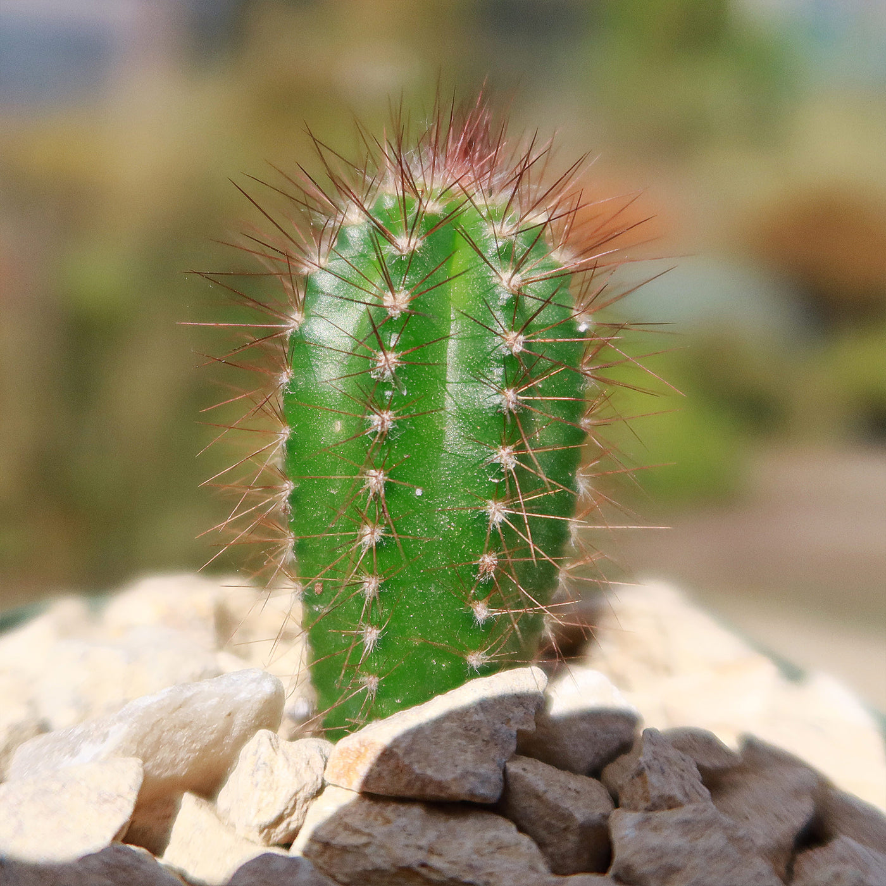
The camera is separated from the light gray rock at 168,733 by 0.110 meters.
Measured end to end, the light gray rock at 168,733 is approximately 0.028 meters.
